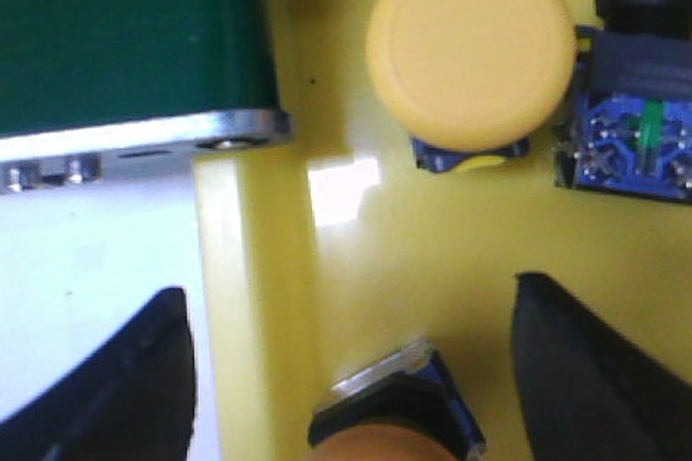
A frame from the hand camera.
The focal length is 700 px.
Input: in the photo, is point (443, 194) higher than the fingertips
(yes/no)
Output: yes
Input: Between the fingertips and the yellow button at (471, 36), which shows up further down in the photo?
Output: the fingertips
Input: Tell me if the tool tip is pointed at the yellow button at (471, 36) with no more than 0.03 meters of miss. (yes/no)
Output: no
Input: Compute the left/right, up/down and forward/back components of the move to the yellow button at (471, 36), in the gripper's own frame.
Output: right: 0.020 meters, up: 0.045 meters, forward: 0.026 meters
